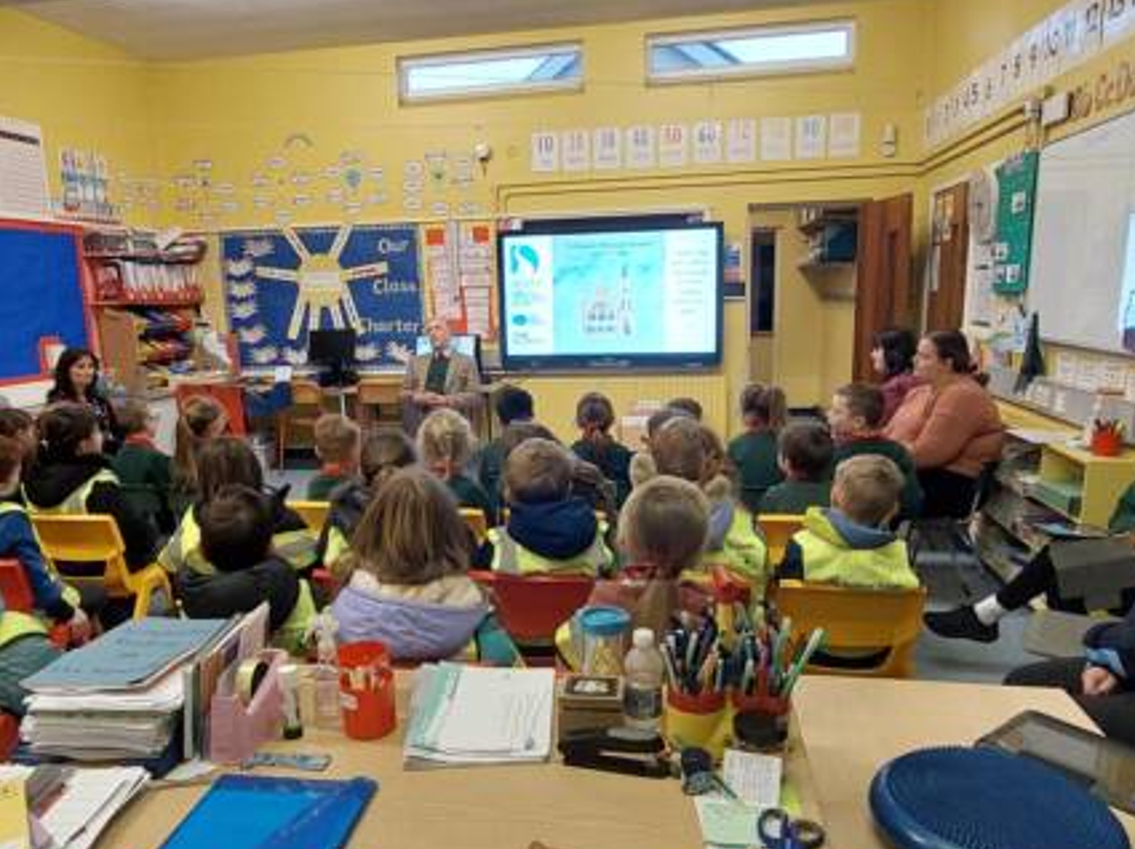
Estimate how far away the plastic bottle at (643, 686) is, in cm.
131.7
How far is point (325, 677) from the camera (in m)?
1.39
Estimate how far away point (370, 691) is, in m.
1.35
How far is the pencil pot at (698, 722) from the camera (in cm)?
125.5
